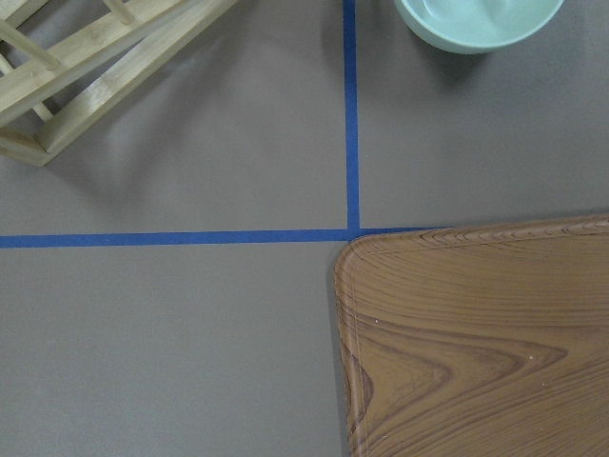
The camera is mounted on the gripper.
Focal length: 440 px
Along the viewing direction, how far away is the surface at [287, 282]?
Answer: about 37.4 cm
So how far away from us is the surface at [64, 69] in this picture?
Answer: about 29.0 cm
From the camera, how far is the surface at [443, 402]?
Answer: about 36.6 cm
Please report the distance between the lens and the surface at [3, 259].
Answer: about 37.2 cm
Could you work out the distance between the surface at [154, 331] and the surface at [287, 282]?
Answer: about 12.0 cm
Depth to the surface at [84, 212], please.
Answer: about 37.3 cm
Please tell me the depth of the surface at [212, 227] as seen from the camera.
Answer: about 37.5 cm
